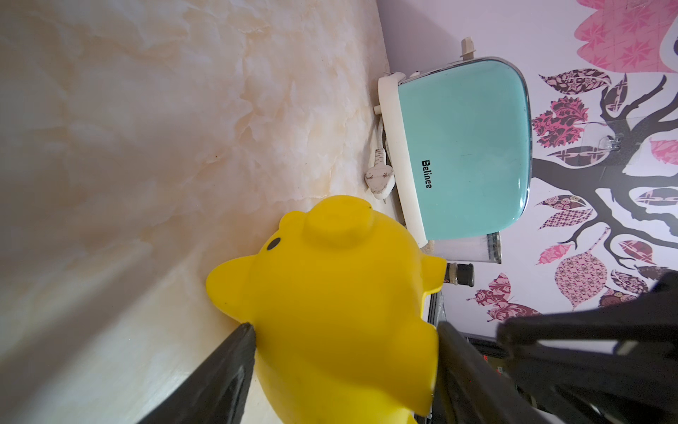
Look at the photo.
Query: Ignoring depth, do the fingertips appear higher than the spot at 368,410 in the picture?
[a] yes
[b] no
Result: a
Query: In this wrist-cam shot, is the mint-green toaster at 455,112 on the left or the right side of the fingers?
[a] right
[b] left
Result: a
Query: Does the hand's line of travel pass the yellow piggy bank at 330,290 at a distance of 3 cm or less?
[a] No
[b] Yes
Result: b
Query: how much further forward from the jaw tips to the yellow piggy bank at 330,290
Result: 10 mm
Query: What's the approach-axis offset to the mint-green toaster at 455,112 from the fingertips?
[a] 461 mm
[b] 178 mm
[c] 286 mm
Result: c
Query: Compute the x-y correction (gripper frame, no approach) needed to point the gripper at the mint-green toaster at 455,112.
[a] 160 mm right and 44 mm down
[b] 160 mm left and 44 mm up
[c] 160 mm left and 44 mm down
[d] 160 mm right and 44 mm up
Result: d
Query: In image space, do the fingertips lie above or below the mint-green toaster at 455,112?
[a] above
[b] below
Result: b
